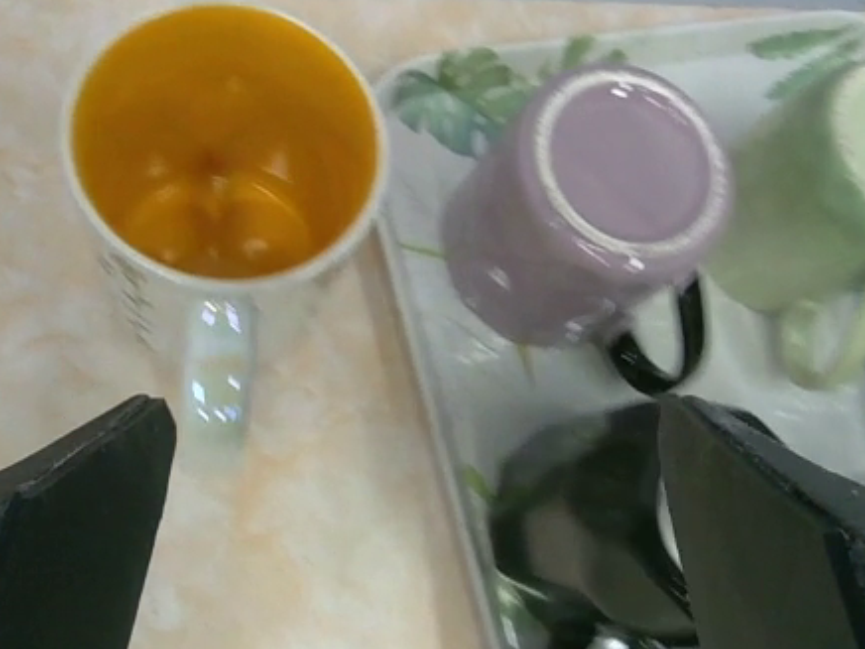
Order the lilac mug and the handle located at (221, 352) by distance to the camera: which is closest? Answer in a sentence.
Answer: Between the lilac mug and the handle located at (221, 352), the one that comes first in depth is the handle.
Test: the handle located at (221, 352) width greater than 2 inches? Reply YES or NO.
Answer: NO
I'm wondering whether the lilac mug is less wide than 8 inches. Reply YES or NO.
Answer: YES
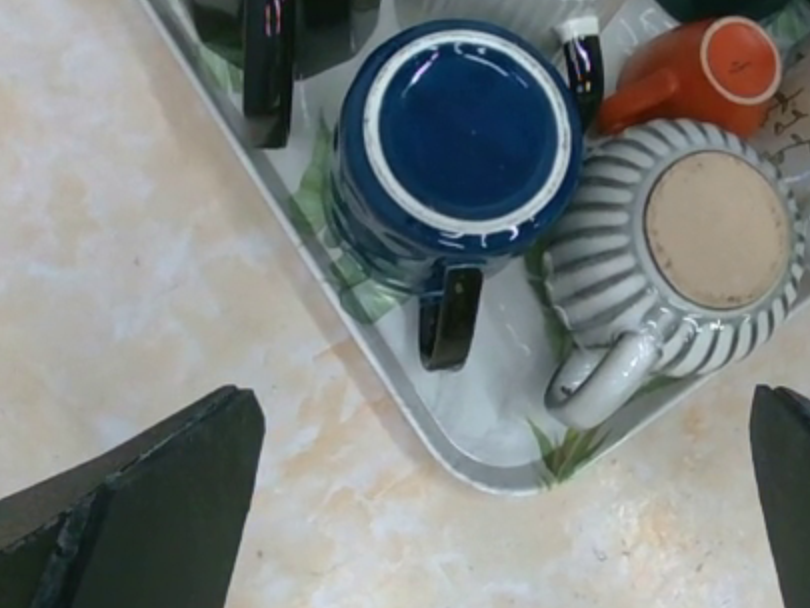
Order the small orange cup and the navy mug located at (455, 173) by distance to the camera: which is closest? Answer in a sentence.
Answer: Between the small orange cup and the navy mug located at (455, 173), the one that comes first in depth is the navy mug.
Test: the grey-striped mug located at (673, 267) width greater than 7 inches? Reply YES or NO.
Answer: NO
